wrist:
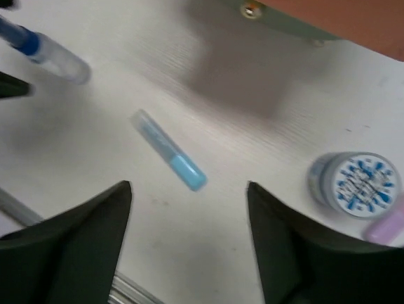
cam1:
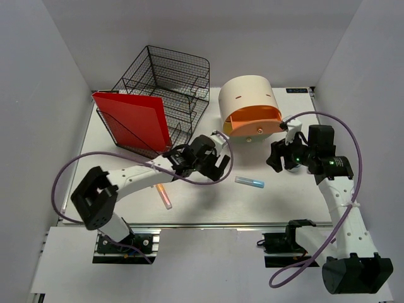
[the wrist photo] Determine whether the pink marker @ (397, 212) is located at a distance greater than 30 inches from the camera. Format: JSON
{"value": false}
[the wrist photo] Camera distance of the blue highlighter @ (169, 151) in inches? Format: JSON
{"value_in": 13.0}
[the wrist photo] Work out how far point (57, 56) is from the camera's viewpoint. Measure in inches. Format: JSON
{"value_in": 11.3}
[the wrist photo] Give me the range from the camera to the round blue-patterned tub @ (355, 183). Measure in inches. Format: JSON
{"value_in": 10.0}
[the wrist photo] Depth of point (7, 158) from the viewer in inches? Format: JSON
{"value_in": 14.2}
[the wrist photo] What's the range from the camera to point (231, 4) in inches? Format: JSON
{"value_in": 12.7}
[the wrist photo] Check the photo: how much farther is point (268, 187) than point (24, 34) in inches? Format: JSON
{"value_in": 3.3}
